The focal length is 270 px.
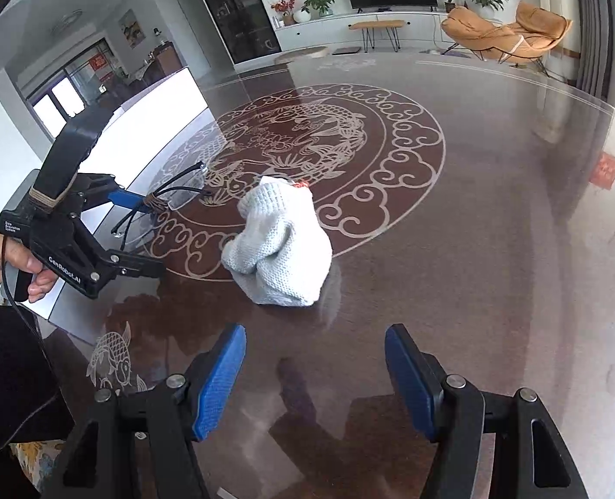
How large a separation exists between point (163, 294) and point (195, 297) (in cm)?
4.1

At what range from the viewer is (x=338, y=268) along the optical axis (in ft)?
0.565

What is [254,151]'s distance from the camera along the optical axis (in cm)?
29.4

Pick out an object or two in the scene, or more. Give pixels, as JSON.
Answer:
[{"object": "bundled gloves", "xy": [279, 248]}]

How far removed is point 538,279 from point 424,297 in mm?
83

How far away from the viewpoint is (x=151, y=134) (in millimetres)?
361

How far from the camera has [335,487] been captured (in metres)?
0.096

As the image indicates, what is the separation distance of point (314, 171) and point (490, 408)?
0.732 feet

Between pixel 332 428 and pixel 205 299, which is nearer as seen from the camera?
pixel 332 428

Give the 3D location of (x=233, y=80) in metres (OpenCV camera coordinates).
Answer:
(-0.194, -0.440, 0.573)

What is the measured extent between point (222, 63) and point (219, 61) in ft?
0.364

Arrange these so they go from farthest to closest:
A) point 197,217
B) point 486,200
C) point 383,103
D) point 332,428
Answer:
point 383,103 > point 197,217 > point 486,200 > point 332,428

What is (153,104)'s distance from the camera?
34.1cm

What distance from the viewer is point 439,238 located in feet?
0.534

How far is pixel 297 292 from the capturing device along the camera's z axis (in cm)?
13.8

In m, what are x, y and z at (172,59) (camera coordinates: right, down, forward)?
(-2.143, -3.031, 3.004)

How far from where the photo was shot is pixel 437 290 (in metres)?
0.144

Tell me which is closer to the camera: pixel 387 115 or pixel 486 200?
pixel 486 200
